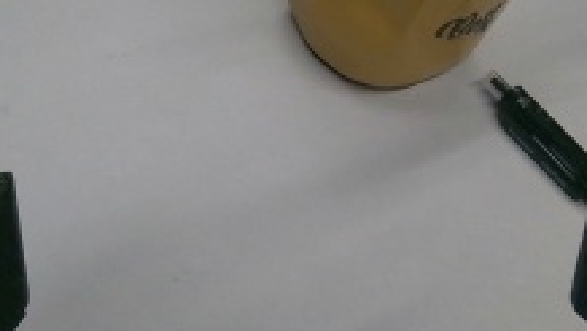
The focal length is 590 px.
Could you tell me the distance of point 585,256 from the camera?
97 mm

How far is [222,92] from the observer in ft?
0.684

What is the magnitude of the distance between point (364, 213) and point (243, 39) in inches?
3.36

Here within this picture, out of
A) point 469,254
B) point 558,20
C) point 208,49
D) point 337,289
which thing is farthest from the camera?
point 558,20

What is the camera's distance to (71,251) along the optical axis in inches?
6.24

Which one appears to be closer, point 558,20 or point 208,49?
point 208,49

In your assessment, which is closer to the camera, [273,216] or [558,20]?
[273,216]

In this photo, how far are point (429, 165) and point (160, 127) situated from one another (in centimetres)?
9.6

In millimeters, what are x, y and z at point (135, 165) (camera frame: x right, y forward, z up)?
(-49, 181, 0)

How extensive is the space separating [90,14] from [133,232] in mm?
94

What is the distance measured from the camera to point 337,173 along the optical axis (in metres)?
0.199

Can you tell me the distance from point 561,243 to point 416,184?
2.14 inches

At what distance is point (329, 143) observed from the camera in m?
0.207

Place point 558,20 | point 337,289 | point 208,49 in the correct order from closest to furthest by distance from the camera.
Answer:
point 337,289
point 208,49
point 558,20

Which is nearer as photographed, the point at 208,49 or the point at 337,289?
the point at 337,289

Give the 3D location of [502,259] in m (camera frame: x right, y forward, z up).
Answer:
(0.068, 0.195, -0.031)

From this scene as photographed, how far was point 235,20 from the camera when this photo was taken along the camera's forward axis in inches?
9.18

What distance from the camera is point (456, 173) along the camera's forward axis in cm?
21.3

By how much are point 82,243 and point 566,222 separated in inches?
6.51

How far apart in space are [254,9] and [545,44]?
136mm

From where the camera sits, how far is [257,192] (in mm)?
186

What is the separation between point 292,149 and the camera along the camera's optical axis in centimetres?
20.1

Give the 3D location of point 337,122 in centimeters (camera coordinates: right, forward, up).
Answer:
(1.6, 21.4, 1.5)
